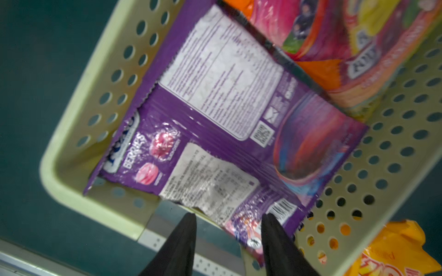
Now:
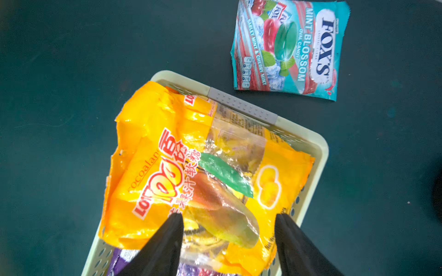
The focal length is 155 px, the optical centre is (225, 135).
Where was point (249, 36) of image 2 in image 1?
out of view
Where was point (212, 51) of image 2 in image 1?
out of view
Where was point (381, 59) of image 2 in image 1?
out of view
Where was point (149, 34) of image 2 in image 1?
out of view
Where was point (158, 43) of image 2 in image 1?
out of view
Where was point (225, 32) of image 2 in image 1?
out of view
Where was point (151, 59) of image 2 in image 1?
out of view
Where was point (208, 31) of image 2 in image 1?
out of view
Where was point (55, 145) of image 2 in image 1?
out of view
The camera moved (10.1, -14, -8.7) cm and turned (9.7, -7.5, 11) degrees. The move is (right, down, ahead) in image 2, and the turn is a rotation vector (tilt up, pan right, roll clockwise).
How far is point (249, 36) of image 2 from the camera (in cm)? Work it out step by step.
Same point in image 1: out of view, so can't triangulate
Depth ~ 23.4 cm
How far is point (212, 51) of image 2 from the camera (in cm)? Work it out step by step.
Same point in image 1: out of view, so can't triangulate
Depth ~ 26.1 cm
